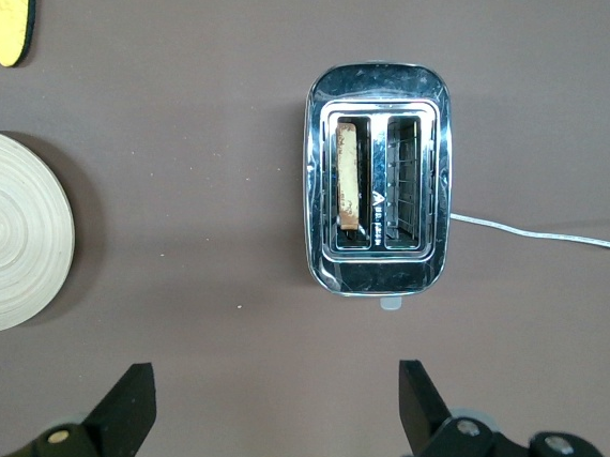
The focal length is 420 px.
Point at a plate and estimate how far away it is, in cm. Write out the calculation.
Location: (15, 211)
Edges: (16, 141), (16, 324)
Apparent span = 324 - 141 = 183 px
Real span: about 27.5 cm
Depth = focal length * real span / apparent span = 420 * 27.5 / 183 = 63.1 cm
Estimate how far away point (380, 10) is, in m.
0.587
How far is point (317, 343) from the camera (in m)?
0.641
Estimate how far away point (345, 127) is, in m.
0.407
